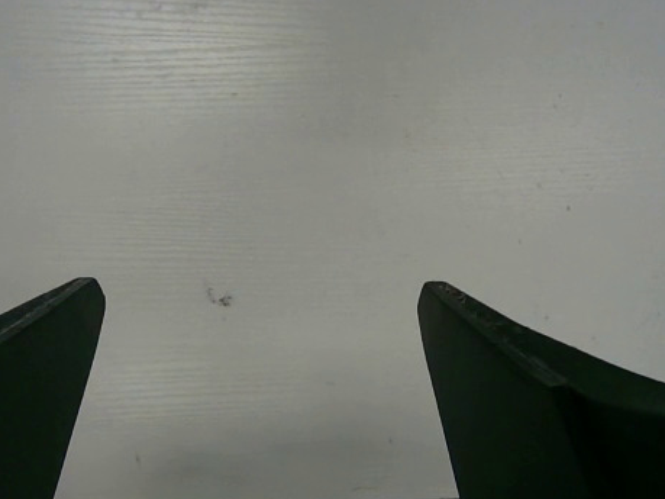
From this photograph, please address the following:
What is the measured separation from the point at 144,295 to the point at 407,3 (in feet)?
0.818

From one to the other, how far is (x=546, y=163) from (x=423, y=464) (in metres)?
0.214

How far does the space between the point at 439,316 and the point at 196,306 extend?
0.247m

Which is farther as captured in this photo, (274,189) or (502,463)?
(274,189)

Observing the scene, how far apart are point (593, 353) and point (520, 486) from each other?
33.7 cm

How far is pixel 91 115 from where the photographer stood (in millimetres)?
336

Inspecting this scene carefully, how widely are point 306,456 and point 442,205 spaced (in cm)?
18.5

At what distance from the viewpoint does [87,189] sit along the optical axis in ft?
1.114

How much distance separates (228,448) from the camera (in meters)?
0.365

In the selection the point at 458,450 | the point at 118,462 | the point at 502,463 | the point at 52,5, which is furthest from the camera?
the point at 118,462

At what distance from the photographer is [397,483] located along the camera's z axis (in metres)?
0.384

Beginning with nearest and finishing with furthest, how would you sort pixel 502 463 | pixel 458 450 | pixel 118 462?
pixel 502 463 → pixel 458 450 → pixel 118 462

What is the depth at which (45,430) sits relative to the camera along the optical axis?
4.43 inches

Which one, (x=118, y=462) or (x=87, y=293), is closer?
(x=87, y=293)

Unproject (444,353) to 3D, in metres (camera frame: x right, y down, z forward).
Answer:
(0.025, 0.024, 0.134)

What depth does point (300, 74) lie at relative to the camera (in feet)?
1.158

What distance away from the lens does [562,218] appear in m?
0.385

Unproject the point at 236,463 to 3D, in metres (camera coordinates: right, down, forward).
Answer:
(-0.062, 0.138, 0.367)

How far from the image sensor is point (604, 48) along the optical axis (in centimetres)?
37.9

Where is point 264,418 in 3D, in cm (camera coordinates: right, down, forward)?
(-4.4, 10.9, 36.7)

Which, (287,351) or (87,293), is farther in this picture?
(287,351)

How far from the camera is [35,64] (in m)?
0.329

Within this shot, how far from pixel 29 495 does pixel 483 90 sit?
1.120 ft
